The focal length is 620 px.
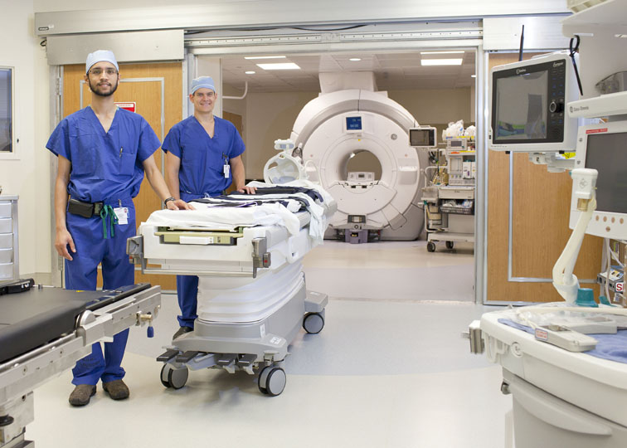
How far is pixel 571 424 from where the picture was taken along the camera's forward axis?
132cm

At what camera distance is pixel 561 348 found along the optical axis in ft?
4.38

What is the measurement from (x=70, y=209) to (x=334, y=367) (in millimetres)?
1537

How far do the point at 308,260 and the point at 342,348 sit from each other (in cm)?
384

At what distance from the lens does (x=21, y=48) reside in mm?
5180

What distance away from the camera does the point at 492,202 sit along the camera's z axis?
467 centimetres

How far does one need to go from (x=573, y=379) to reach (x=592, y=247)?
3.57 meters

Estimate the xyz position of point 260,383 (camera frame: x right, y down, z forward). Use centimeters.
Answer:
(-24, 73, 284)

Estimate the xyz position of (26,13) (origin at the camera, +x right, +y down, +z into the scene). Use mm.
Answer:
(-2382, -1743, 5176)

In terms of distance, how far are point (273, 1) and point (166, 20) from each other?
0.89m

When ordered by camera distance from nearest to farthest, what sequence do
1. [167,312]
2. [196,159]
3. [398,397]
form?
1. [398,397]
2. [196,159]
3. [167,312]

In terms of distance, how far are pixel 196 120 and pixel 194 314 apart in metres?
1.13

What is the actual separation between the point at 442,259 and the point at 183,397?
16.7 ft

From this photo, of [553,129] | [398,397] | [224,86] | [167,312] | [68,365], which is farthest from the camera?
[224,86]

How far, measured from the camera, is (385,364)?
11.0ft

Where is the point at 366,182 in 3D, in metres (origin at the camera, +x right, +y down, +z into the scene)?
(0.79, -0.62, 9.21)

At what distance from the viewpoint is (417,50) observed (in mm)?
4812

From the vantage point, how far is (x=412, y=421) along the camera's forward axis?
258cm

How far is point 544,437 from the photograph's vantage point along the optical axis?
146 centimetres

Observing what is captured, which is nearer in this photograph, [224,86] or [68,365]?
[68,365]

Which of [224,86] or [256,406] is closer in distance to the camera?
[256,406]

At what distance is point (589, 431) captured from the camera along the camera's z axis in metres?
1.28

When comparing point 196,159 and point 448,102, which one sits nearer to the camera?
point 196,159
